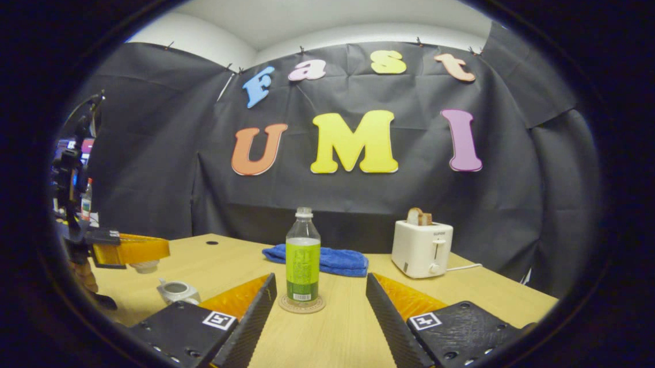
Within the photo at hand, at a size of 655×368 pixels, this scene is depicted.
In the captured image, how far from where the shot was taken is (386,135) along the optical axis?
700mm

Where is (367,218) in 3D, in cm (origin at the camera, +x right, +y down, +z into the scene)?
(14.9, 14.6, 66.5)

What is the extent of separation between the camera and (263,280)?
0.407ft

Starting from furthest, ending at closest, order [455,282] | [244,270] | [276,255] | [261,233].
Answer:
[261,233]
[276,255]
[244,270]
[455,282]

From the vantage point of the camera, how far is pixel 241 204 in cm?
84.6

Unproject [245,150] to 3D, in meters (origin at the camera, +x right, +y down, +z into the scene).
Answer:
(-0.445, -0.214, 0.923)

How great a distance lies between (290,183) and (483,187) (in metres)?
0.803

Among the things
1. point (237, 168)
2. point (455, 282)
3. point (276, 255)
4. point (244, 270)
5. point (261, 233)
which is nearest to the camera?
point (455, 282)

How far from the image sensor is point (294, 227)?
0.983ft

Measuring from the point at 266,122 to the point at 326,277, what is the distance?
90.1cm

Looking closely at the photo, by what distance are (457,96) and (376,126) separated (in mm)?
470

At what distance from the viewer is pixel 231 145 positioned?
3.193ft

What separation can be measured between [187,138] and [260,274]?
1105 mm

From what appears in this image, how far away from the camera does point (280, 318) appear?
0.221m

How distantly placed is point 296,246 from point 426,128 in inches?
27.23

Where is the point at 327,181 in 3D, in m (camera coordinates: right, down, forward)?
(0.001, -0.012, 0.740)

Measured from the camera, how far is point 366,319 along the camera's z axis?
22.9 centimetres

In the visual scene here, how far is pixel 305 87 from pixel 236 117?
1.661ft

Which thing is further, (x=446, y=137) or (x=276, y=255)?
(x=446, y=137)

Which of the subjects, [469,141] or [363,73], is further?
[363,73]

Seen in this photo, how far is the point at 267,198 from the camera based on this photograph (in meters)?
0.807

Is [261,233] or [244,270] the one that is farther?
[261,233]

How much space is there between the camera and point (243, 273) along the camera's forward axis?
401 mm
